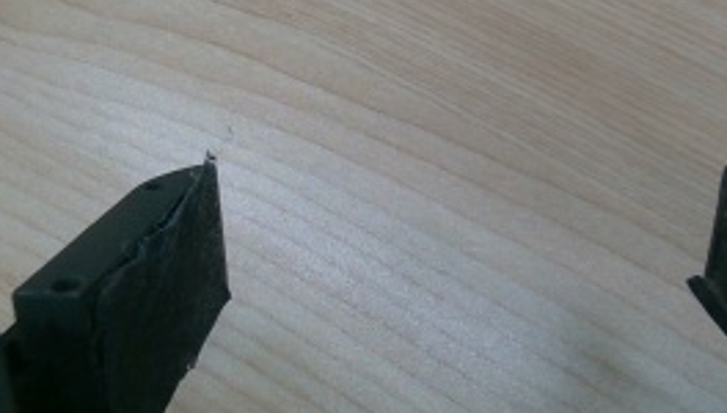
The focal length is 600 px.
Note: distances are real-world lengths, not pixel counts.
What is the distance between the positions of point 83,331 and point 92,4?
0.446ft

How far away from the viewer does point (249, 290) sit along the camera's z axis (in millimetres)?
135

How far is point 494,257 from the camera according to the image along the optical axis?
0.134 metres

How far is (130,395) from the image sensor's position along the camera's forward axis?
71 millimetres

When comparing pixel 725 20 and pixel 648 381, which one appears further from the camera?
pixel 725 20

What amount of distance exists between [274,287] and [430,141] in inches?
2.00

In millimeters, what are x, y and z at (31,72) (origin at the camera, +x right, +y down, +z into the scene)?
(-87, -35, 162)

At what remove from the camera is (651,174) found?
14.0cm

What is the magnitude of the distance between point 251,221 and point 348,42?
0.183ft

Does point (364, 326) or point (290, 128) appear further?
point (290, 128)

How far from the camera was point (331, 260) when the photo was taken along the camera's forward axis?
13.7 centimetres

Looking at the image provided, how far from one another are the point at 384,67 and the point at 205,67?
4.7 centimetres

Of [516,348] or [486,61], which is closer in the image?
[516,348]

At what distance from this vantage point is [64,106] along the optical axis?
0.515 ft

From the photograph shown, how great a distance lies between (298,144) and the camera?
5.86 inches

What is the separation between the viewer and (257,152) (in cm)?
14.8

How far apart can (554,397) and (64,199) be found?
11.9 centimetres

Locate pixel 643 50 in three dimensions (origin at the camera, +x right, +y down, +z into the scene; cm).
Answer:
(7.6, -4.2, 15.4)

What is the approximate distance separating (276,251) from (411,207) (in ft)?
0.106

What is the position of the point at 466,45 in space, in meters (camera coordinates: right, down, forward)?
(0.028, -0.044, 0.158)

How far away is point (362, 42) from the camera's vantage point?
160 millimetres
